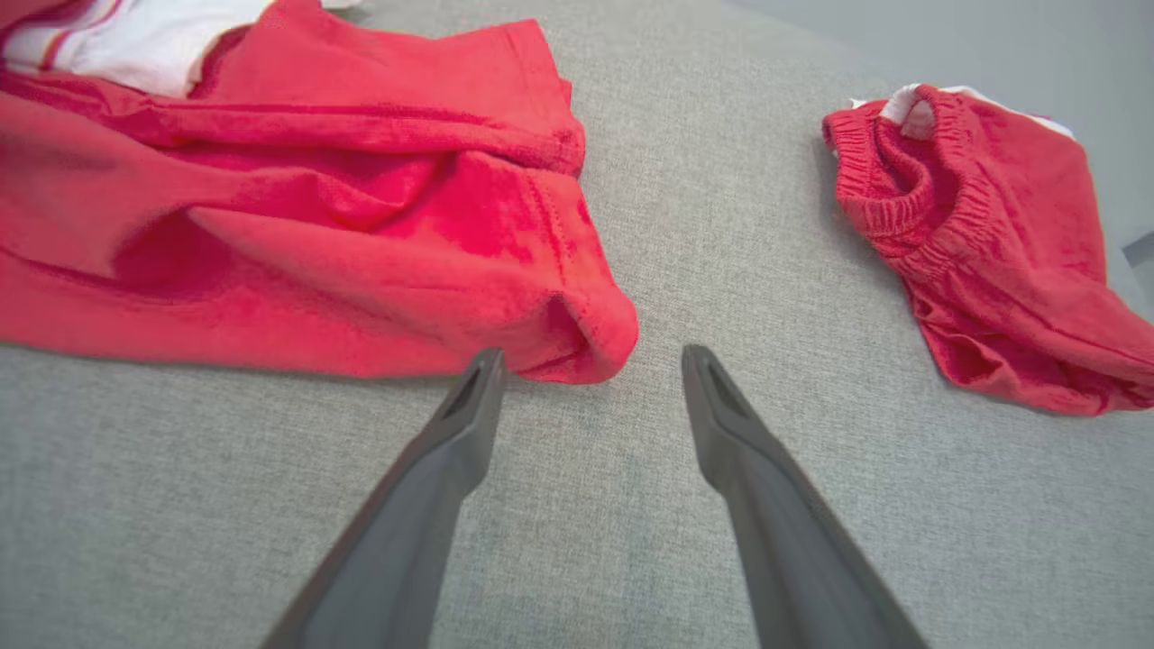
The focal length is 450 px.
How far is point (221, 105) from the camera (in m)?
0.157
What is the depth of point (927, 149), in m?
0.218
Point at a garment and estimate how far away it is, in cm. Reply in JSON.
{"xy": [967, 201], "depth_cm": 18.0}
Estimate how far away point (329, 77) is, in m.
0.165
